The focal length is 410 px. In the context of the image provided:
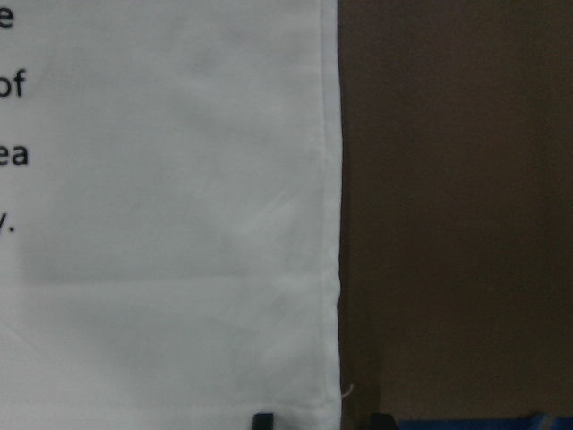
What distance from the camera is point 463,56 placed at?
144 mm

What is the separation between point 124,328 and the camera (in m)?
0.14

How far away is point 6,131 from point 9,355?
76 mm

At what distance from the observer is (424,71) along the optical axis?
0.14 meters

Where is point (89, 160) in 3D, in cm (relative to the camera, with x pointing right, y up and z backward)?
(-6.7, 1.8, -13.9)

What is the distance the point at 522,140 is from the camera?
14.7cm

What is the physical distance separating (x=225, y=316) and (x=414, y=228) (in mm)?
74

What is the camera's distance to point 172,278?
0.14 m

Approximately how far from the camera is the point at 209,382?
147mm

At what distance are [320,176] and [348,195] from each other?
1.2cm

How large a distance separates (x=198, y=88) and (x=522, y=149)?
0.380ft

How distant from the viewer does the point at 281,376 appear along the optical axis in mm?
148

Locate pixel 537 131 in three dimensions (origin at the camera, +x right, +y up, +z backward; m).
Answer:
(0.089, 0.029, -0.147)

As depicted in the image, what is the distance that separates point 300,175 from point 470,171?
61 mm

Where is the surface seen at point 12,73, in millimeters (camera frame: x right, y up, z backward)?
(-90, 46, -135)

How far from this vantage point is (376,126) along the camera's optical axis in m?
0.14

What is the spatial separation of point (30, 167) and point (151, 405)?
0.09 m

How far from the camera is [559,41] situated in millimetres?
145
